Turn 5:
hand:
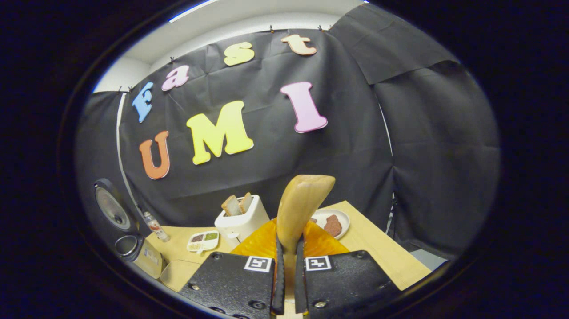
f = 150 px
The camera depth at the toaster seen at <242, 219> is 35.1cm.
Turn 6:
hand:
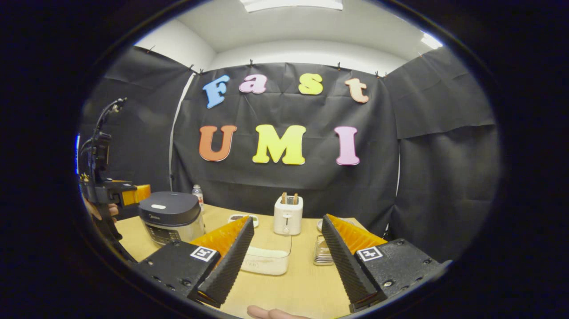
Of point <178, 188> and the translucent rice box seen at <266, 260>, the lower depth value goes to the translucent rice box seen at <266, 260>.
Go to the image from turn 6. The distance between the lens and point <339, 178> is 89.8cm.
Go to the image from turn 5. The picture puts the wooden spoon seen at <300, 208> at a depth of 8.9cm.
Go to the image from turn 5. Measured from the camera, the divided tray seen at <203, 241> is 43.1cm away.
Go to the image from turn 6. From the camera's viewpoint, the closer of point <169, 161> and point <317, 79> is point <169, 161>.
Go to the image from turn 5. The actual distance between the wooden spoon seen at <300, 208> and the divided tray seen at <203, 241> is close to 59.6cm.
